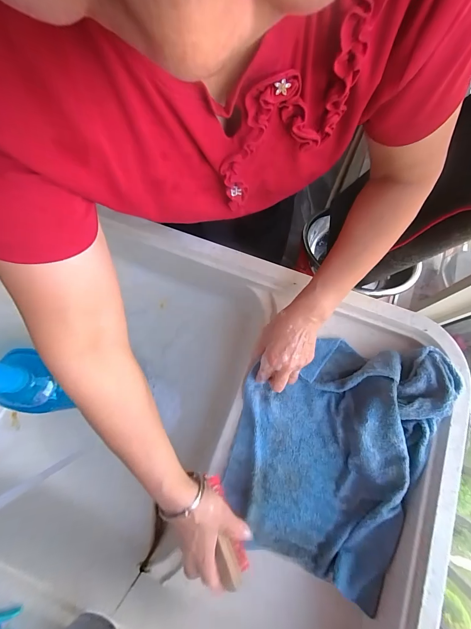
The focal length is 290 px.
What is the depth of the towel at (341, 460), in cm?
43.4
